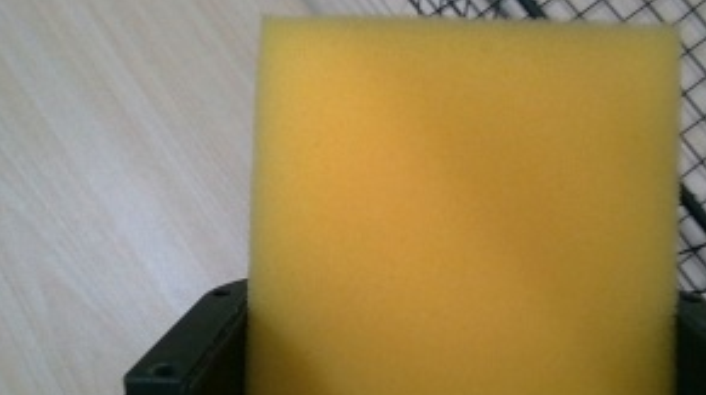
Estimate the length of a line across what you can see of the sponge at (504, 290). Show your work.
True size ≈ 6.6 cm
Edge pixels: (251, 288), (675, 293)
Size in pixels = √((675 − 251)² + (293 − 288)²) = 424 px
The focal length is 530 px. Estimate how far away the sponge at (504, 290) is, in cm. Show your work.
Depth = focal length × true size ÷ size in pixels = 530 × 6.6 ÷ 424 = 8.2 cm
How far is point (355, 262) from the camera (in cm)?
8.0
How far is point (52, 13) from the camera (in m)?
0.23
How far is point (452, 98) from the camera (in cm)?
8.0
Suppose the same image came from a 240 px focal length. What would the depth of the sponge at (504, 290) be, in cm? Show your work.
Depth = focal length × true size ÷ size in pixels = 240 × 6.6 ÷ 424 = 3.7 cm
